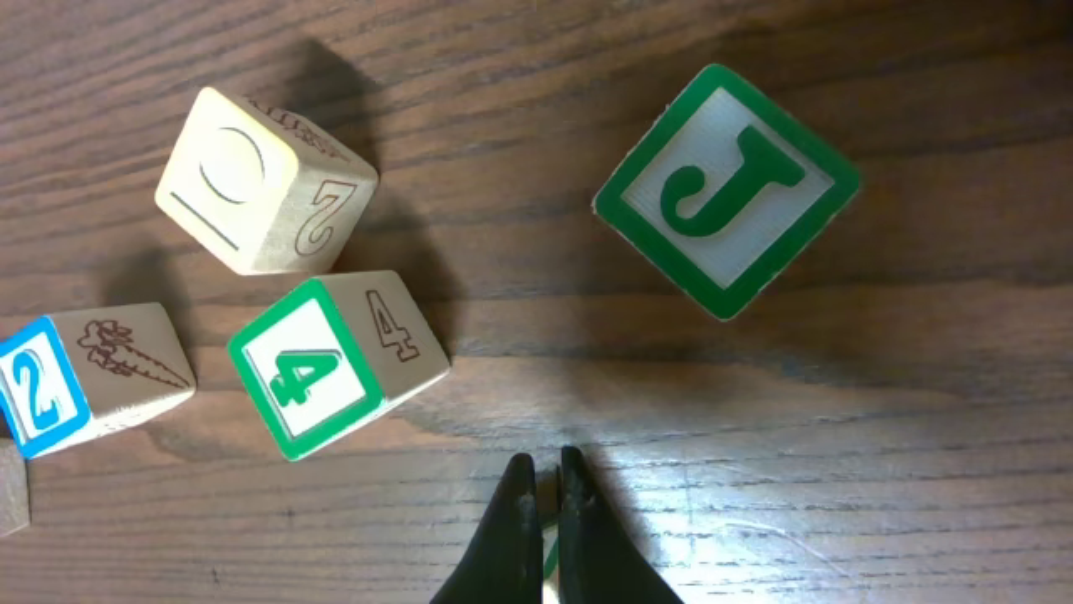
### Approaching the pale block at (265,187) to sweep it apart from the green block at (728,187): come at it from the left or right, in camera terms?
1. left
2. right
2

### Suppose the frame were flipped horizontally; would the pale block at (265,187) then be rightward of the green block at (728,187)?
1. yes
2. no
1

